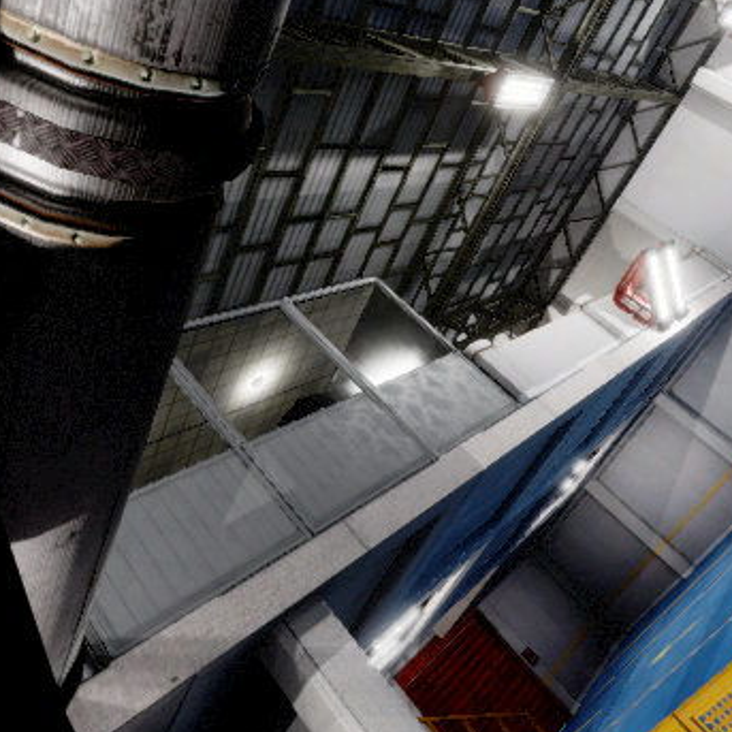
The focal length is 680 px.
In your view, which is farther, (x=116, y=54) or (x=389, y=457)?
(x=389, y=457)

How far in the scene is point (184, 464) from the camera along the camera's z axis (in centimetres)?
1033

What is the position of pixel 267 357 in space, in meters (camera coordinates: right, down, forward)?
(-1.39, -0.18, 9.86)

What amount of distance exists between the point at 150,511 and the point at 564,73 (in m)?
10.6

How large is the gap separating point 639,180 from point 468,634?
1437 centimetres

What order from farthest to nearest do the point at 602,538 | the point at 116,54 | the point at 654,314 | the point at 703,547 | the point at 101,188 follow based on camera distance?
the point at 602,538, the point at 703,547, the point at 654,314, the point at 101,188, the point at 116,54

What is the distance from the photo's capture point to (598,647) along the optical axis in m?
23.2

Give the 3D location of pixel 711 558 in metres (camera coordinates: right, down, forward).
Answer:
(9.79, 5.27, 20.11)

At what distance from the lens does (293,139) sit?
33.2ft

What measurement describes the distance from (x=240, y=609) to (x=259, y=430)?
557 cm

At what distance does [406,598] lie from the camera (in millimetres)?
10891

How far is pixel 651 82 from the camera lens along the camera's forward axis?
1797 centimetres

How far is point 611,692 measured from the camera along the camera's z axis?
59.9ft

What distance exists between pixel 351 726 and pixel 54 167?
18.4ft

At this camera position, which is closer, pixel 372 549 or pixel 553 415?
pixel 372 549

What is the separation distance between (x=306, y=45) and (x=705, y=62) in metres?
14.2

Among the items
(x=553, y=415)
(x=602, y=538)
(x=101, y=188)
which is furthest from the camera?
(x=602, y=538)

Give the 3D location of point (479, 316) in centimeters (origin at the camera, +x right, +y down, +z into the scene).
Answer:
(338, -156, 2028)

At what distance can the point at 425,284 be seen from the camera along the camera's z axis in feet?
51.1

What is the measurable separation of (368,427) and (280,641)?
2.60 meters

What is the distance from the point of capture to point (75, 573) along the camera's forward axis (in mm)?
1812

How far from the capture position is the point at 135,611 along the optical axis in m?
5.54

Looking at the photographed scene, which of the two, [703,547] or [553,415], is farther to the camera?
[703,547]
